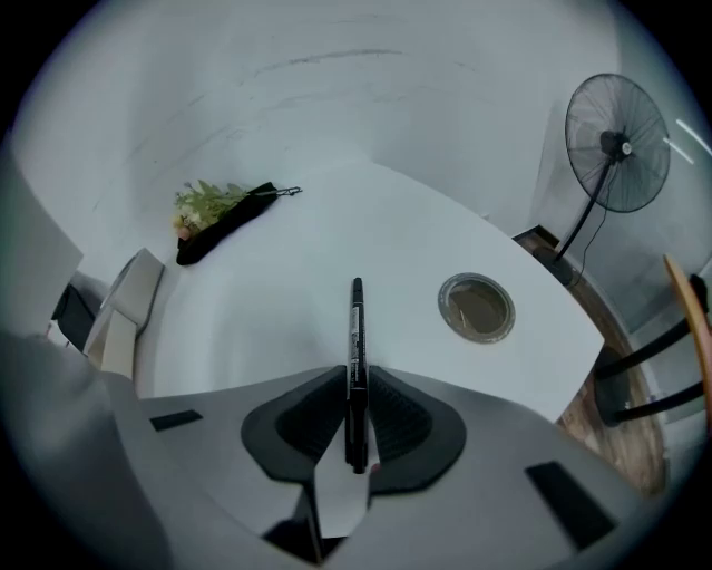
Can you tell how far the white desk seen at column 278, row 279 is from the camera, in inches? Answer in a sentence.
The white desk seen at column 278, row 279 has a depth from the camera of 7.5 inches.

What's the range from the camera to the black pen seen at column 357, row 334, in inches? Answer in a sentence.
Along the camera's viewing axis, the black pen seen at column 357, row 334 is 5.3 inches out.

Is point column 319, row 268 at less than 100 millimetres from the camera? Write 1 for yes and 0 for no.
0

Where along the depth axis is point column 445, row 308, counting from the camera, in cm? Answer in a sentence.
Point column 445, row 308 is at a depth of 13.2 centimetres.

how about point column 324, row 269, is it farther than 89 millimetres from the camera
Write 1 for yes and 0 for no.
1

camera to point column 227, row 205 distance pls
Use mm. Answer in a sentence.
The distance from the camera to point column 227, row 205 is 308 millimetres.

